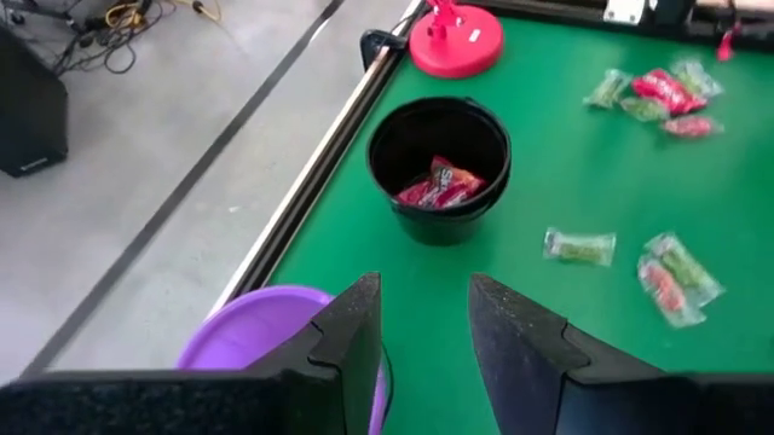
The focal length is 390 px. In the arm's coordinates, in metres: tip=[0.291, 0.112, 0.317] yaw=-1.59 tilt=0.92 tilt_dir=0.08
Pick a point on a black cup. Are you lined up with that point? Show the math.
Black cup: at (440, 187)
Going straight down, the gripper lands at: (446, 416)
Gap right in the picture ≈ 0.011 m
Gap up in the picture ≈ 0.242 m
Picture right, in the arm's axes = (cos(yaw), sin(yaw)) = (cos(-1.59), sin(-1.59)) = (-0.019, -1.000)
Picture up, in the arm's axes = (-sin(yaw), cos(yaw)) = (1.000, -0.019)
Move = gap right · picture right + gap up · picture up = 0.011 · (-0.019, -1.000) + 0.242 · (1.000, -0.019) = (0.242, -0.016) m
New position = tip + move = (0.291, 0.112) + (0.242, -0.016) = (0.533, 0.096) m
Distance to move = √(0.242² + (-0.016)²) = 0.243 m
Lined up (within 0.02 m)? 0.243 ≥ 0.02, so no
